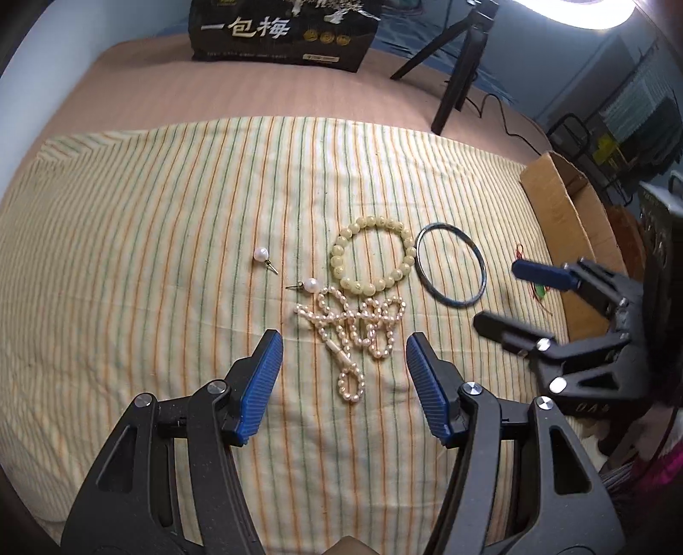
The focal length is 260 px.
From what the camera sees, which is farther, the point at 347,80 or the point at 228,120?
the point at 347,80

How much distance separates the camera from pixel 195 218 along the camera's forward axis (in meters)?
0.149

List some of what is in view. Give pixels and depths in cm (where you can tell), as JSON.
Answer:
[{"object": "pearl necklace", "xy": [354, 328]}, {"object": "striped cloth", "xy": [170, 213], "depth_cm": 14.5}, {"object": "bead bracelet", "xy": [373, 255]}]

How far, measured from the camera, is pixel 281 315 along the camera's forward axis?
0.471 feet

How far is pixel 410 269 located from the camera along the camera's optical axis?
0.174m

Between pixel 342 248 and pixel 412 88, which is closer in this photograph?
pixel 342 248

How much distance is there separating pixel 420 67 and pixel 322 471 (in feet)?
1.852

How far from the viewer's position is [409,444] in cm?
13.2

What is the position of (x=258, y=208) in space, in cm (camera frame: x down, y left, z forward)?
(-4.0, 5.5, 16.5)

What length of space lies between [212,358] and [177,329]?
0.026 meters

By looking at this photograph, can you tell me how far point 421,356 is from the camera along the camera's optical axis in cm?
9.2

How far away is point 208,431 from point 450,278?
178 mm

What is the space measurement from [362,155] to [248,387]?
7.73 inches

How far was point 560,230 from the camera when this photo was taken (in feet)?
0.725

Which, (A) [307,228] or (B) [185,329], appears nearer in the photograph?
(B) [185,329]

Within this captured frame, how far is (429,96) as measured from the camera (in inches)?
12.39

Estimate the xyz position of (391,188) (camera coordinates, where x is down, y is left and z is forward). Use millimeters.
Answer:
(-65, -40, 202)

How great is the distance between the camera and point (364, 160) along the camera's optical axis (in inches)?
8.14
